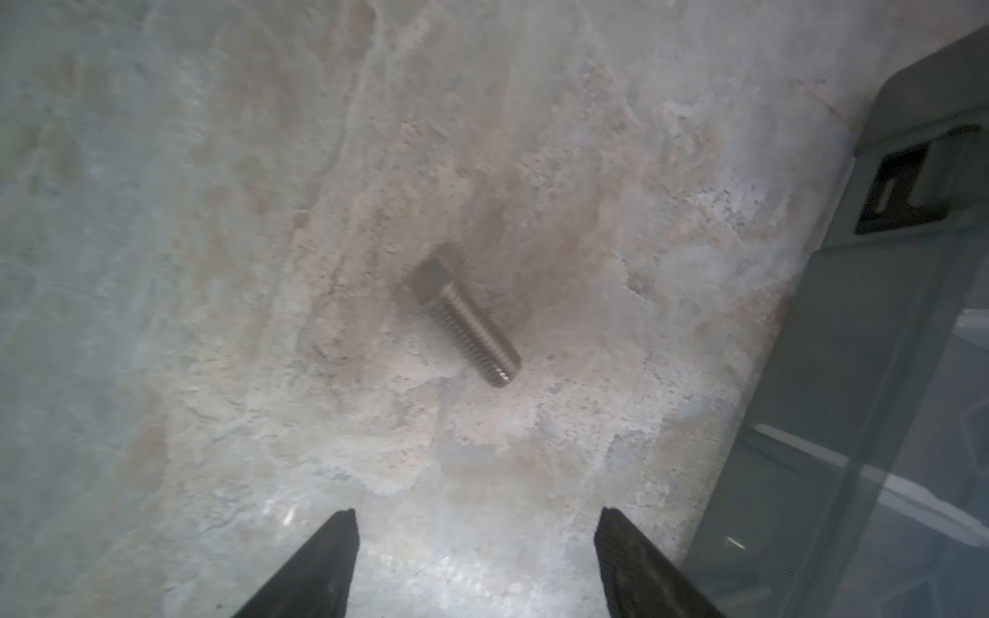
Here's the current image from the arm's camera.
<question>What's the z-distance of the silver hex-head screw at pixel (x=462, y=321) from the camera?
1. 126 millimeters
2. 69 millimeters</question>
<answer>1</answer>
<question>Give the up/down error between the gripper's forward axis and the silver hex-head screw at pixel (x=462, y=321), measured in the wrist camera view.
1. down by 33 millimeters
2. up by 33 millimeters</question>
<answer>2</answer>
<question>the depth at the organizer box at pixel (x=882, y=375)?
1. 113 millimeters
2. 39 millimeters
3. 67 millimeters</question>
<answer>1</answer>
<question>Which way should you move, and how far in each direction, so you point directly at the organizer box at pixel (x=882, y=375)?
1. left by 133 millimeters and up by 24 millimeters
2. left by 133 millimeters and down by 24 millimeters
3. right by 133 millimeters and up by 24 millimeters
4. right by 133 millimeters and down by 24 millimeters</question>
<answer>3</answer>
